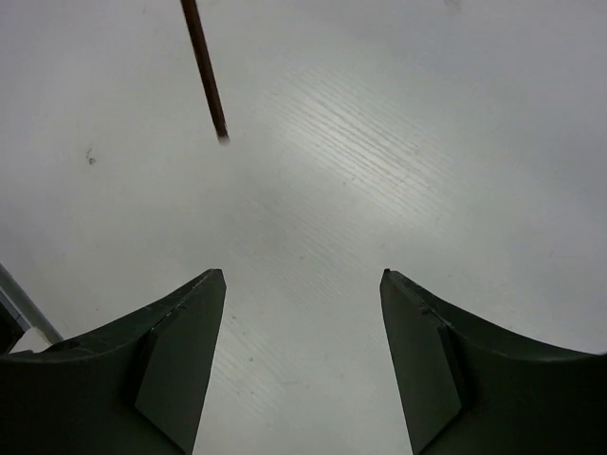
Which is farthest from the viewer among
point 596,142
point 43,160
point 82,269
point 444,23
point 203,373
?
point 43,160

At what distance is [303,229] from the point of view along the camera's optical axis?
29.8cm

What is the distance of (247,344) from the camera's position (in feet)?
0.957

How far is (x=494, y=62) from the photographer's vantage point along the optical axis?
0.936 ft

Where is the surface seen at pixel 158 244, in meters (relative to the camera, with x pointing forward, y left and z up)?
(0.326, 0.124, -0.016)

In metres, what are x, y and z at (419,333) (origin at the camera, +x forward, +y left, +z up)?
(0.097, -0.031, -0.028)

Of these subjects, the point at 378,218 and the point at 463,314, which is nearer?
the point at 463,314

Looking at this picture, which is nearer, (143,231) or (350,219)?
(350,219)

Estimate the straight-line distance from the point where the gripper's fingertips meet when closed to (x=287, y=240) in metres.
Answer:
0.151

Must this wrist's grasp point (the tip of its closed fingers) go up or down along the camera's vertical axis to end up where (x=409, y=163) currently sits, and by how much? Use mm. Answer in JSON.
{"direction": "up", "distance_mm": 69}

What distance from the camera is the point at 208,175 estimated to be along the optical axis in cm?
32.7

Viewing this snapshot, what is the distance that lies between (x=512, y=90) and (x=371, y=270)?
17.2cm

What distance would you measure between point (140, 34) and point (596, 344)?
464 millimetres

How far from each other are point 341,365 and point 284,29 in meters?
0.290

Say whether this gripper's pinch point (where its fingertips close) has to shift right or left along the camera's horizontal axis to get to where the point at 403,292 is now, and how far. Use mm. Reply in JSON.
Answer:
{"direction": "right", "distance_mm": 31}

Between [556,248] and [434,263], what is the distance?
0.264 feet

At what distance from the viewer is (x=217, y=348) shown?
297 mm

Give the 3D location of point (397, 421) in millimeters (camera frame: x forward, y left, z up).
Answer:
(257, -68, -136)

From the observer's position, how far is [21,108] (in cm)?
39.6

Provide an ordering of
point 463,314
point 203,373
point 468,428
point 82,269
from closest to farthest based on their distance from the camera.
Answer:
1. point 468,428
2. point 463,314
3. point 203,373
4. point 82,269

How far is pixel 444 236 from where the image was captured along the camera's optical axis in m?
0.271

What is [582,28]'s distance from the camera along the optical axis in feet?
0.900

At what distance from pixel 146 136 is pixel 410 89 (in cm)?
24.0

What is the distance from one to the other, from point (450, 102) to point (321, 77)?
0.107 m

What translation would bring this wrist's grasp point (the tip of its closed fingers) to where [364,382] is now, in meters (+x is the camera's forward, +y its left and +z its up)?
(0.118, -0.046, -0.091)

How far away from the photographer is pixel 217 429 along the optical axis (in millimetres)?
285

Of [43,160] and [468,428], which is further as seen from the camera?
[43,160]
